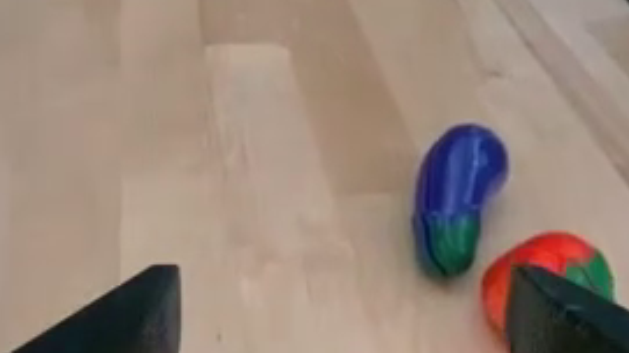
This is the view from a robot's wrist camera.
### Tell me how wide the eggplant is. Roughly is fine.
A grasp on the eggplant requires a jaw opening of about 3 centimeters.

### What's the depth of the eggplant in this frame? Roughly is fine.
From where the picture was taken, the eggplant is about 31 centimeters away.

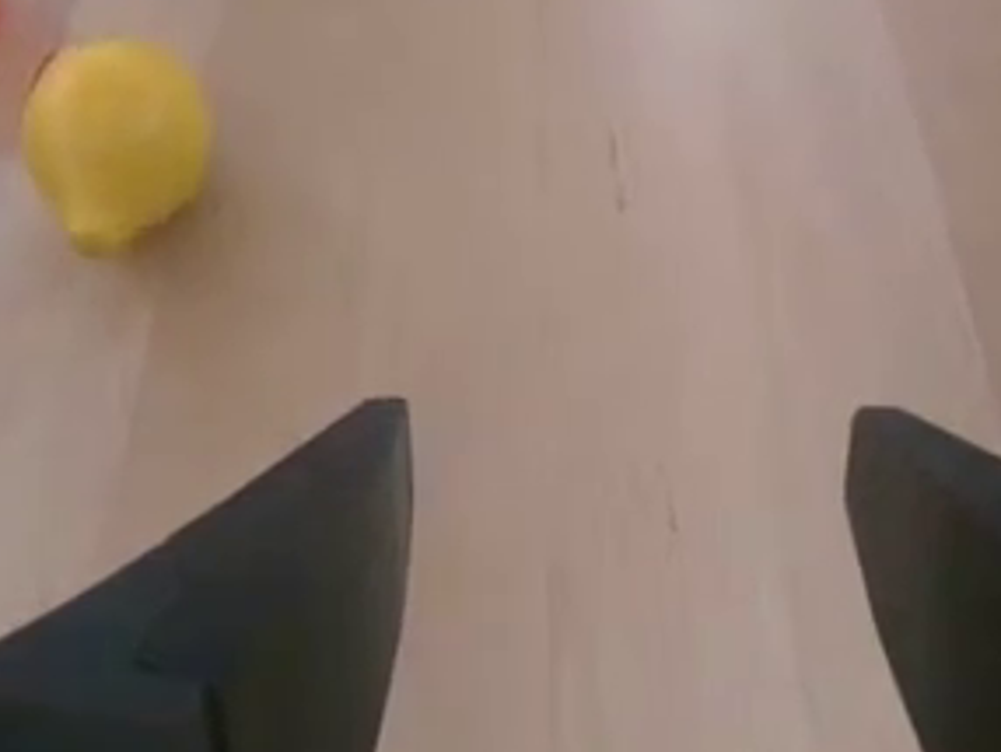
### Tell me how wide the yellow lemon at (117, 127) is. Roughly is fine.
A grasp on the yellow lemon at (117, 127) requires a jaw opening of about 4 centimeters.

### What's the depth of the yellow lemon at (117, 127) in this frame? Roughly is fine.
From where the picture was taken, the yellow lemon at (117, 127) is about 26 centimeters away.

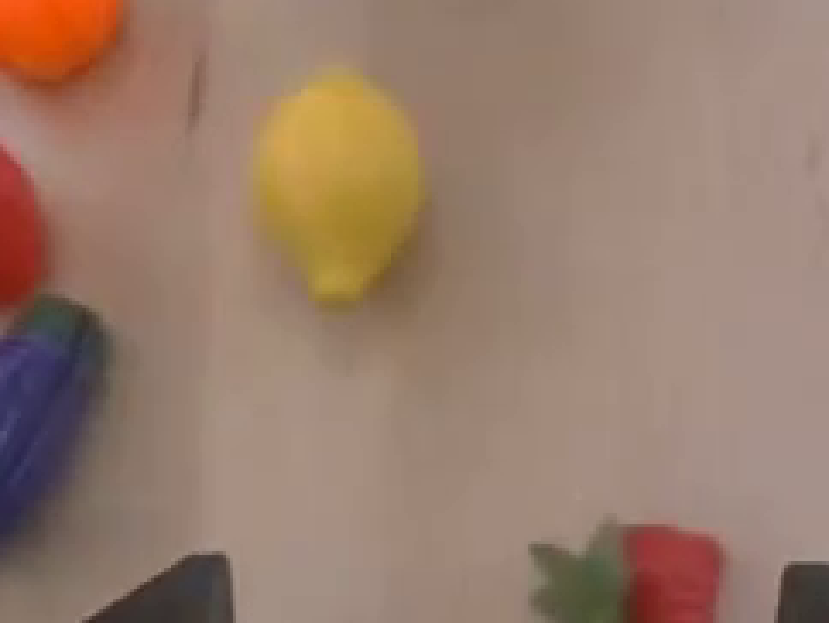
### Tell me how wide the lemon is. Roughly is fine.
A grasp on the lemon requires a jaw opening of about 4 centimeters.

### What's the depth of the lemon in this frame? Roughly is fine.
From where the picture was taken, the lemon is about 26 centimeters away.

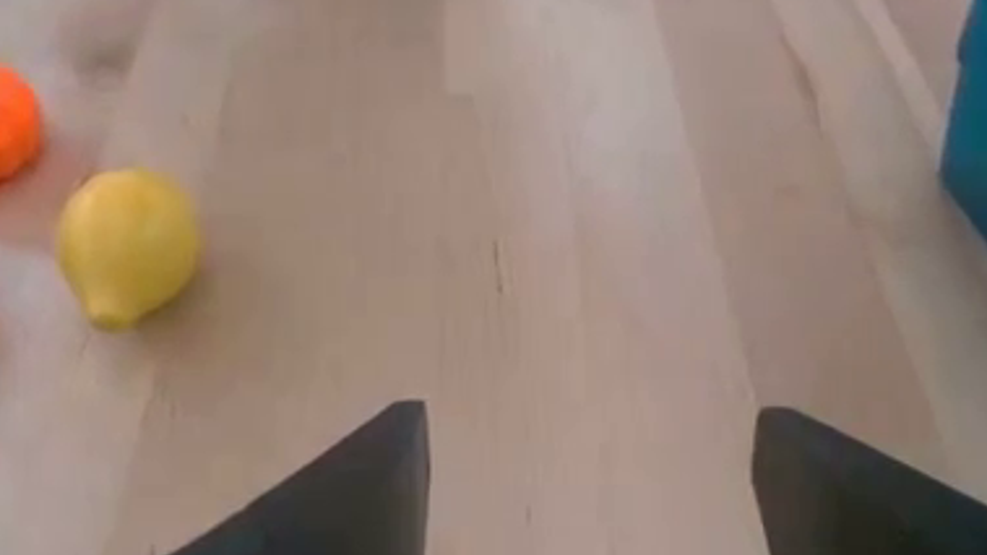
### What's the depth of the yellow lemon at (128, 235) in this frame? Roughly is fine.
From where the picture was taken, the yellow lemon at (128, 235) is about 27 centimeters away.

